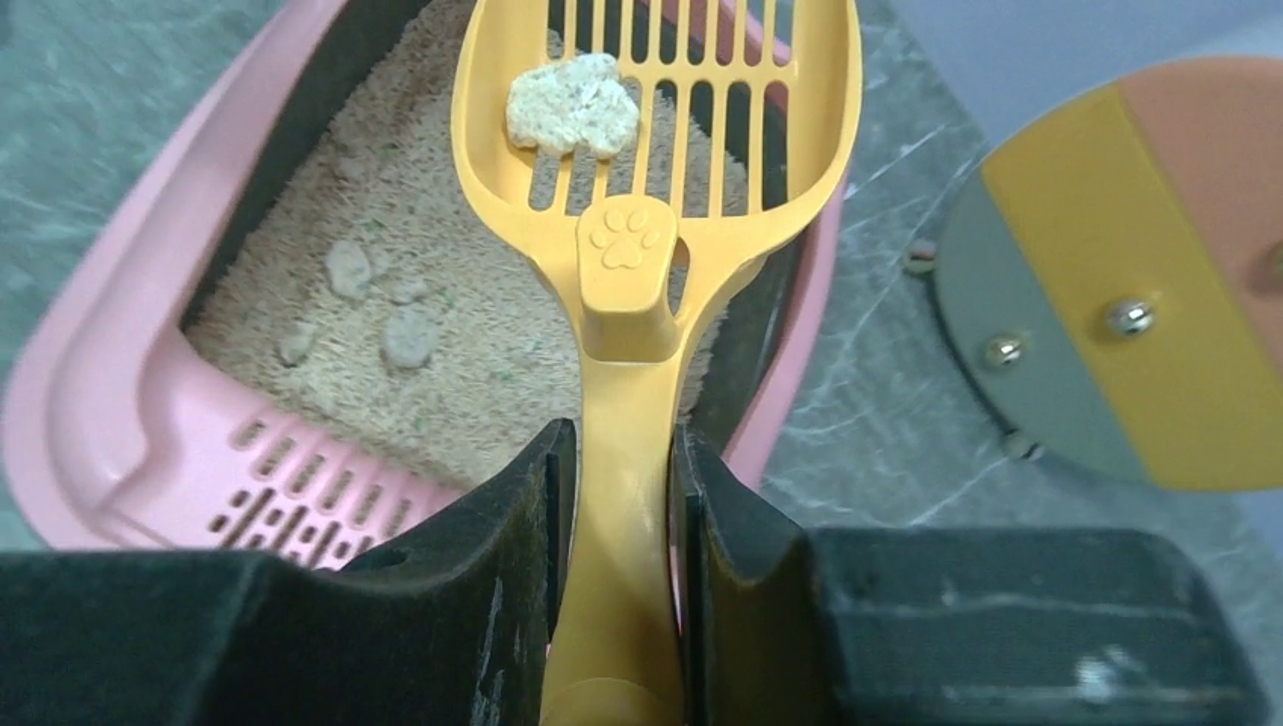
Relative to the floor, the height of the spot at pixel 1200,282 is 6.6 inches.
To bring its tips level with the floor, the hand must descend 7.9 inches.
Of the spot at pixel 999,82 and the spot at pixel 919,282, the spot at pixel 919,282 is lower.
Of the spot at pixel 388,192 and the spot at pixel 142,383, the spot at pixel 142,383 is higher.
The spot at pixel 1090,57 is 3.7 inches above the floor.
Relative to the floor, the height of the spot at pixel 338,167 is 0.8 inches.
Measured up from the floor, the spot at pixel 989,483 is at 0.0 inches.
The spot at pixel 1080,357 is 3.7 inches above the floor.
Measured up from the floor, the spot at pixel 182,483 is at 3.1 inches.
